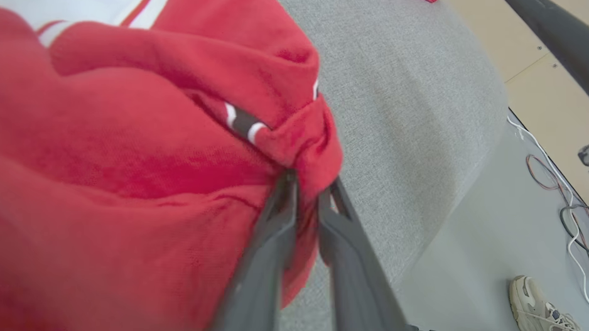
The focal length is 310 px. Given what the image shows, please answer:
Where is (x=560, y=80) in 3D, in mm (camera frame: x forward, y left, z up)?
(1018, -945, 301)

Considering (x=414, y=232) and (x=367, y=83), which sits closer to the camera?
(x=414, y=232)

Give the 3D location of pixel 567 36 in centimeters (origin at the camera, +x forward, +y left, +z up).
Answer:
(13.7, -13.3, 6.2)

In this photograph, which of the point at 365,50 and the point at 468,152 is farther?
the point at 468,152

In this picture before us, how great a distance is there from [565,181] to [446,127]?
135.0cm

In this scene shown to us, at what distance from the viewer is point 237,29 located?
4.32 inches

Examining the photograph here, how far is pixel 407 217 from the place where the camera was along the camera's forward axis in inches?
7.95

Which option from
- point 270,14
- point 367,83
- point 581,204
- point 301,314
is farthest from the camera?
point 581,204

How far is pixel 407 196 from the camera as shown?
0.684 feet

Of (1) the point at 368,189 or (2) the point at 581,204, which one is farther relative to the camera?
(2) the point at 581,204

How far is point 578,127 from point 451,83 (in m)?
1.19

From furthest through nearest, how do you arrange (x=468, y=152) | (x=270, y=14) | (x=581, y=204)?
(x=581, y=204), (x=468, y=152), (x=270, y=14)

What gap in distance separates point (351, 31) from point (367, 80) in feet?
0.16

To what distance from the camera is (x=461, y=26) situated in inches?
15.56

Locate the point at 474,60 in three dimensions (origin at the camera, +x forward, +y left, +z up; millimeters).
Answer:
(364, -224, 130)

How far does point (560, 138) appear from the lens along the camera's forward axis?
44.91 inches

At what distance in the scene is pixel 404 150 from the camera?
22.3 cm

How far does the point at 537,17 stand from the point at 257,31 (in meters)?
0.15

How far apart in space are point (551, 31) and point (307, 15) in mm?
150

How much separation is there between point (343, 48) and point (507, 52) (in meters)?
1.18

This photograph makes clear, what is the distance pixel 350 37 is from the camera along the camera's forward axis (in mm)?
237

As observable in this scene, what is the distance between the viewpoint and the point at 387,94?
0.771 ft

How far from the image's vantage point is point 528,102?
3.702ft
